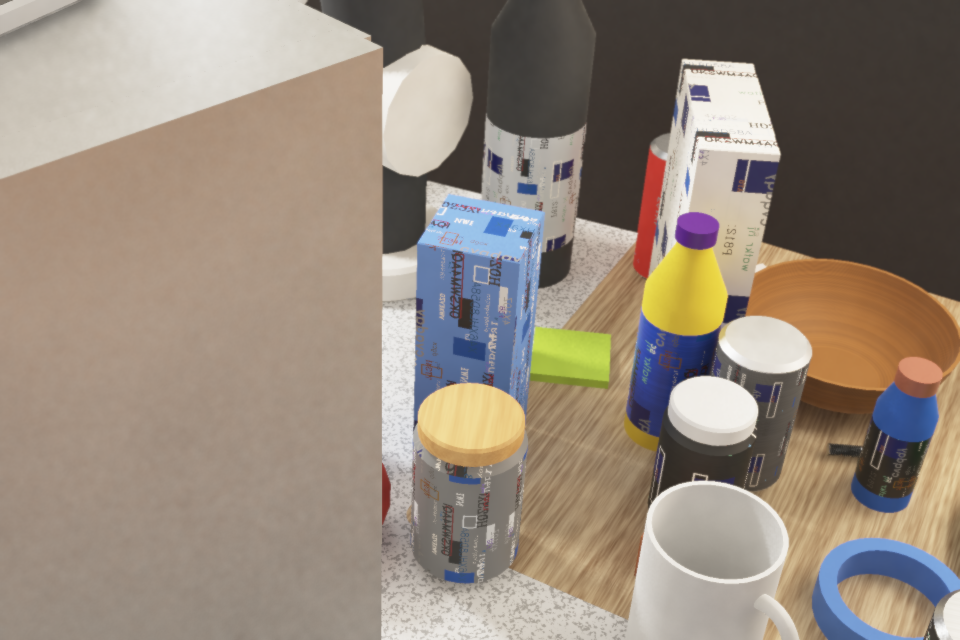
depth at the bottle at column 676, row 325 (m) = 0.88
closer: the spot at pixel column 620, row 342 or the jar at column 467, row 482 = jar at column 467, row 482
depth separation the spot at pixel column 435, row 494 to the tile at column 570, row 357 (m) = 0.24
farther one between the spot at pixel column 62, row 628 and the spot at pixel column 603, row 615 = spot at pixel column 603, row 615
